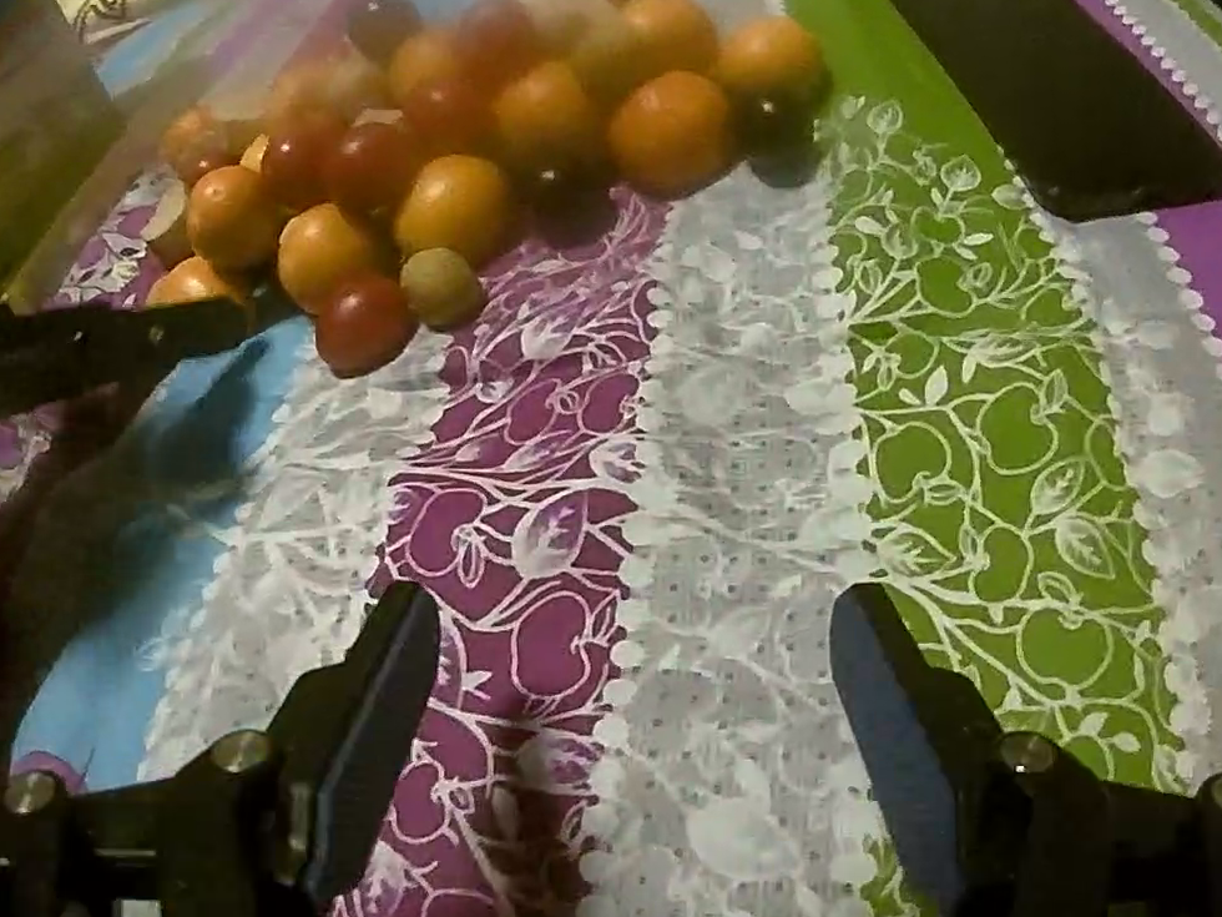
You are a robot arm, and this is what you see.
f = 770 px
Robot gripper fingers open to 5 centimeters: is the larger orange fruit at (672, 132) too wide to fit between them? Write 1 for yes and 0 for no. -> 0
Would getting the black phone to the box at (21, 121) involve moving it closer to the camera or farther from the camera? -> farther
Given the location of the larger orange fruit at (672, 132), what camera-frame translation (left/right, up/down, forward/back) would bring the box at (21, 121) to it? Give it in cm. No need to be exact. -> 33 centimeters right, 7 centimeters down, 7 centimeters back
Is the black phone positioned on the right or on the left of the larger orange fruit at (672, 132), as seen in the image? -> right
